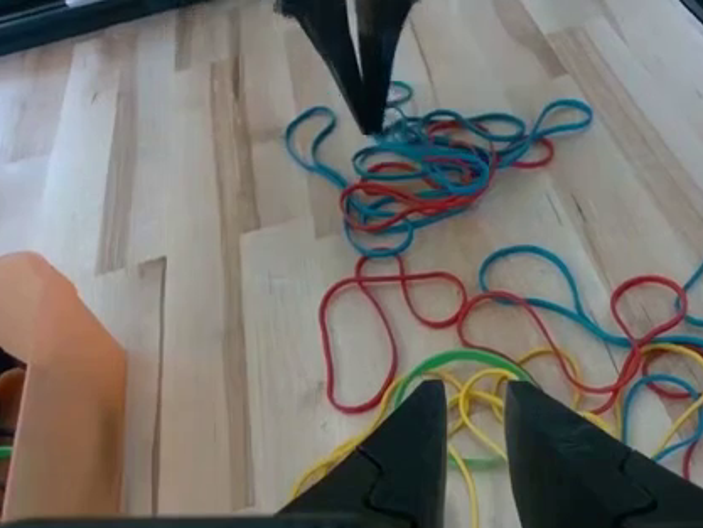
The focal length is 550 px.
Operator: Is the translucent orange bin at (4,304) right of the gripper or left of it?
Robot: Left.
